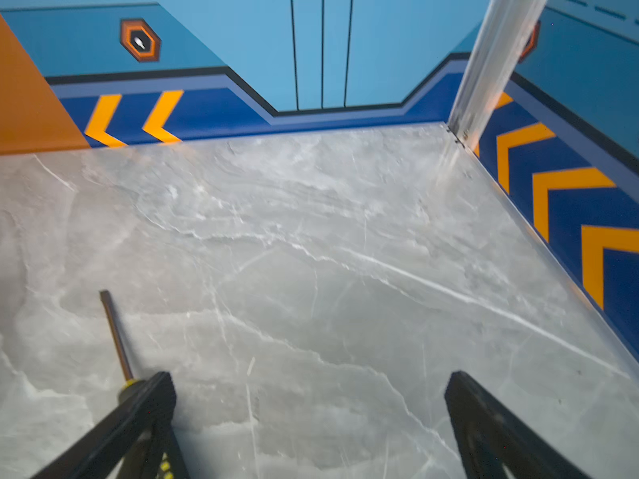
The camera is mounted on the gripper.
Prompt: Is point (544, 103) more in the foreground than the screwdriver at (116, 335)?
Response: no

Prompt: Is point (622, 395) more in the foreground than point (260, 63)?
Response: yes

Prompt: Is point (190, 294) more in the foreground than point (129, 202)?
Response: yes

Prompt: Report the depth value at point (556, 429). Give it in metres. Just the number.
Response: 0.183

